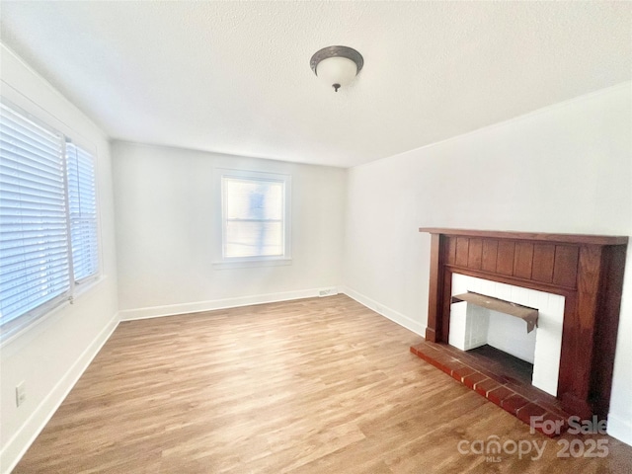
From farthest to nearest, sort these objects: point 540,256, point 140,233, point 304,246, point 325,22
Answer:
point 304,246 → point 140,233 → point 540,256 → point 325,22

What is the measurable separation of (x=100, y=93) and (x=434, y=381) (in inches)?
149

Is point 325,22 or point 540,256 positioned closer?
point 325,22

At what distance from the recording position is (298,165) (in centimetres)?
450

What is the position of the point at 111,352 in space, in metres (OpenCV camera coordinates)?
(-2.22, 1.25, 2.74)

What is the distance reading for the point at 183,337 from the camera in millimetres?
3117

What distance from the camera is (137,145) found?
346cm

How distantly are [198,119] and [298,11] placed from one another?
67.9 inches

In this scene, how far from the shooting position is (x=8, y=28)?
4.39 feet

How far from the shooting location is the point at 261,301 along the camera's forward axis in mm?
4398

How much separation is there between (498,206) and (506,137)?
66 centimetres

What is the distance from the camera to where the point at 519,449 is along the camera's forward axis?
1.67m

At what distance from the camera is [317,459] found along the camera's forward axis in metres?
1.57

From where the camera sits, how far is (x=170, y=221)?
3.71 metres

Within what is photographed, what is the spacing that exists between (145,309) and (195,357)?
1.56 metres

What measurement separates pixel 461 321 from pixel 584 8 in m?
2.61

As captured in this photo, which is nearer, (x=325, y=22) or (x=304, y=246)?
(x=325, y=22)

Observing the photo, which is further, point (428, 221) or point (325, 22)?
point (428, 221)

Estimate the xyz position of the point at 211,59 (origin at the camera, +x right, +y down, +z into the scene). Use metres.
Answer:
(-0.63, -1.08, 1.54)

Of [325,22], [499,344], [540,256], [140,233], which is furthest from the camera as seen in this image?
[140,233]

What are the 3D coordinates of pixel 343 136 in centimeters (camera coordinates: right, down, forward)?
(32, -117, 295)

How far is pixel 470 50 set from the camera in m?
1.41

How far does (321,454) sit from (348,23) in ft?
8.04
